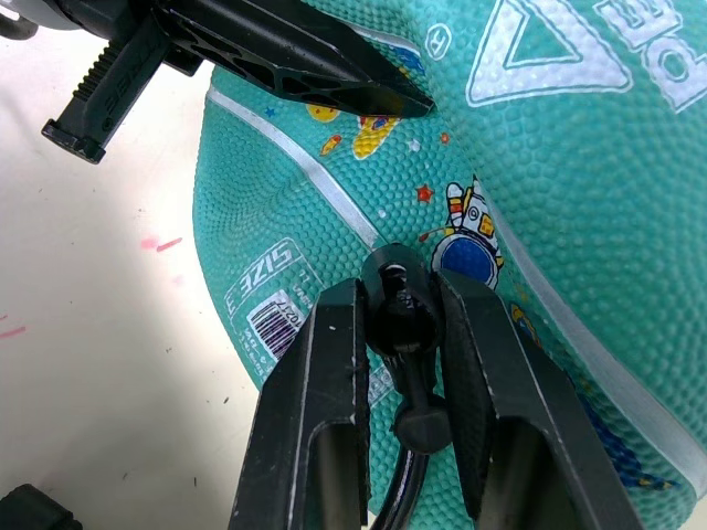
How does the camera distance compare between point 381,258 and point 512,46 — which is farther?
point 381,258

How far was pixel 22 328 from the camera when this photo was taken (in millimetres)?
224

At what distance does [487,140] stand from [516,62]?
1.5 centimetres

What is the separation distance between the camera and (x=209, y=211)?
0.15 meters

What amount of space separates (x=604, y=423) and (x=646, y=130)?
53 mm

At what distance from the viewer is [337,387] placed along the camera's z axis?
6.5 centimetres

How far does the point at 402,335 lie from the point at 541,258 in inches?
1.22

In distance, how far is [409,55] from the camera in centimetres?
10.6

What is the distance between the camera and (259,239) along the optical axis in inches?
5.41

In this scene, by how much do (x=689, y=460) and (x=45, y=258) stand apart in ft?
0.94

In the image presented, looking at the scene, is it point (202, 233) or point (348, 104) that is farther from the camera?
point (202, 233)

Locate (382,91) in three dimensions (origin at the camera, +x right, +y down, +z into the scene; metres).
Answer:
(0.007, -0.044, 0.111)

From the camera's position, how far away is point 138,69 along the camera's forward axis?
12.0 cm

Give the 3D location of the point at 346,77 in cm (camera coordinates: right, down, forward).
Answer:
(-0.2, -4.6, 10.7)

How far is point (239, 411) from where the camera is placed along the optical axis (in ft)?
0.67

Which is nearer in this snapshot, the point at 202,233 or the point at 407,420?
the point at 407,420

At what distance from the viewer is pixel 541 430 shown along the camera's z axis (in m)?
0.06
